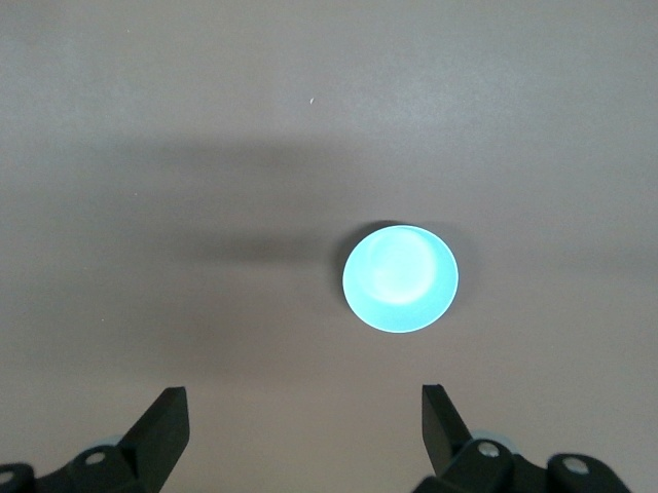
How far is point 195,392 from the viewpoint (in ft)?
1.70

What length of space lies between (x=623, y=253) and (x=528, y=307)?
11.6 cm

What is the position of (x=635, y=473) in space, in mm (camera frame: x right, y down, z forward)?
(399, 297, 519)

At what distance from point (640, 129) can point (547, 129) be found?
0.301ft

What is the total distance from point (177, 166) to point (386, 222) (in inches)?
9.42

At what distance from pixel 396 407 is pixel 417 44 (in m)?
0.42

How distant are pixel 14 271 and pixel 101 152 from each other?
195mm

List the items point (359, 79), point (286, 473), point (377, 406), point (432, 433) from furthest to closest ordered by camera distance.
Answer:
1. point (286, 473)
2. point (377, 406)
3. point (359, 79)
4. point (432, 433)

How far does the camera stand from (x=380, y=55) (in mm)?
396

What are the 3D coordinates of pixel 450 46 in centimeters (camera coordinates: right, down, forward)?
(11.8, -19.9, 39.0)

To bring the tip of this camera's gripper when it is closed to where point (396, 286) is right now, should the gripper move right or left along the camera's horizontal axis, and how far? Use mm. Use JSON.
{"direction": "right", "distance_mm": 85}

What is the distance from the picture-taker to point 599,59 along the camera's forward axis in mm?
386

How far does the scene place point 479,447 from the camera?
0.344 feet

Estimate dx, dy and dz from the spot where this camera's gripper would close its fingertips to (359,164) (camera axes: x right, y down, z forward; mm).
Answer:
(41, -149, 265)

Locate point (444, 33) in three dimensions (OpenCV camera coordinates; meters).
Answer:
(0.111, -0.211, 0.387)

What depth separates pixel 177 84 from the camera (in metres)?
0.41

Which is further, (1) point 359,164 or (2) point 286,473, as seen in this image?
(2) point 286,473

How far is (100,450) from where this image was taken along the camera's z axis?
0.11 metres

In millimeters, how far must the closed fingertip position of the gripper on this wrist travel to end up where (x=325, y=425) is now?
400

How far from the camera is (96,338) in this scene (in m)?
0.51

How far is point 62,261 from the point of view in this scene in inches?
18.82

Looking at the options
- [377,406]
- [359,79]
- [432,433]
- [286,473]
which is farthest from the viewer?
[286,473]

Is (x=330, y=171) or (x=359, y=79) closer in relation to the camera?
(x=359, y=79)

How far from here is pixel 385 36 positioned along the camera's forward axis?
0.39 metres

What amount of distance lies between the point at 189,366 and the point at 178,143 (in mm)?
277

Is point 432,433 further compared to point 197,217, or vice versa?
point 197,217

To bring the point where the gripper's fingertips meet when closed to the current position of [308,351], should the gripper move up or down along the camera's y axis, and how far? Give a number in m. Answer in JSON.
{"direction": "down", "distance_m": 0.069}
